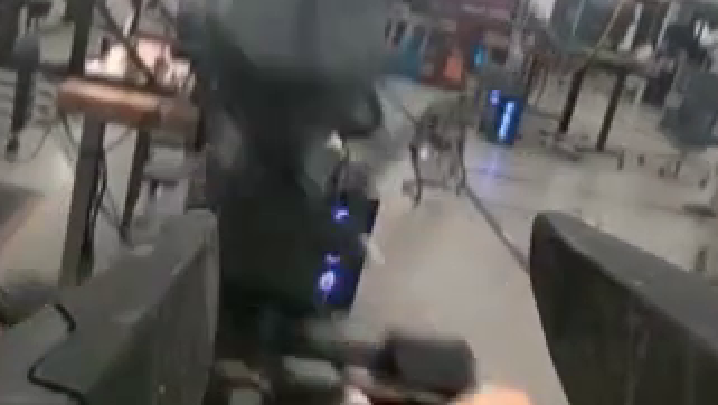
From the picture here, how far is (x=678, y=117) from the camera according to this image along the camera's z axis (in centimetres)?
532.3

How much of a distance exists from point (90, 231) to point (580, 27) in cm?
418.6

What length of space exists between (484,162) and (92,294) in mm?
5379

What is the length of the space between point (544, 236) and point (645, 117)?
5803 millimetres

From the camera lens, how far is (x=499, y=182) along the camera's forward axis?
5.074 m

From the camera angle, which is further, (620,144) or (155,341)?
(620,144)

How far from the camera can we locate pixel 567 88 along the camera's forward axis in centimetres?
541.0

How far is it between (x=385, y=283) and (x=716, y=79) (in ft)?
10.288

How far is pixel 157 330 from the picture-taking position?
0.078m

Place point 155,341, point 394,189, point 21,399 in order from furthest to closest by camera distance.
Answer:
point 394,189 → point 155,341 → point 21,399

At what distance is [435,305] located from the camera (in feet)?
10.817

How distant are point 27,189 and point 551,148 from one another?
13.060ft

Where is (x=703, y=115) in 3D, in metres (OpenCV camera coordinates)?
(2.365, -0.616, 5.181)

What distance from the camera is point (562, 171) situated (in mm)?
5465

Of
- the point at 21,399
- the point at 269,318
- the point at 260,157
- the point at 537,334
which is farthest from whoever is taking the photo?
the point at 537,334

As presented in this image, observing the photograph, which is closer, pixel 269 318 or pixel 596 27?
pixel 269 318

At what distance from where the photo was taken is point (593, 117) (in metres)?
5.498

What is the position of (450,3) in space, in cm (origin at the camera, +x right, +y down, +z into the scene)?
(64.5, -142.4, 512.9)

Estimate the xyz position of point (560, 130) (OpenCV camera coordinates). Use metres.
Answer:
(1.491, -0.549, 5.548)

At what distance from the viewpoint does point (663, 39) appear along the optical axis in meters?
5.278

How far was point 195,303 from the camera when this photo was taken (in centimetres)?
9.0

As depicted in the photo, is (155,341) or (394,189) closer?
(155,341)

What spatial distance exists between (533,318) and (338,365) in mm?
3277
